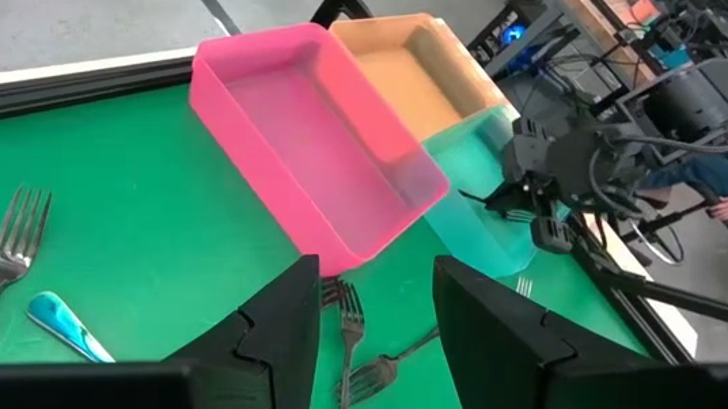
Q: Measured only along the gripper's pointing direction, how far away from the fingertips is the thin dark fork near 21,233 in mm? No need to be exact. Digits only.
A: 184
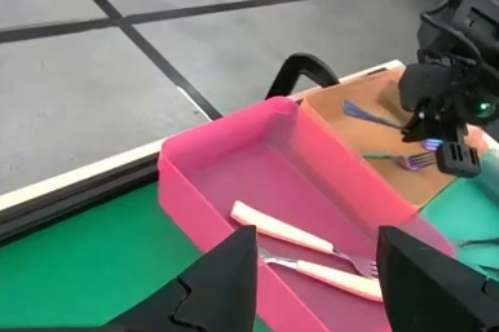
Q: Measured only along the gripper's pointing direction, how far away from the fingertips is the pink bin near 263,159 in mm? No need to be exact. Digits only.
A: 369
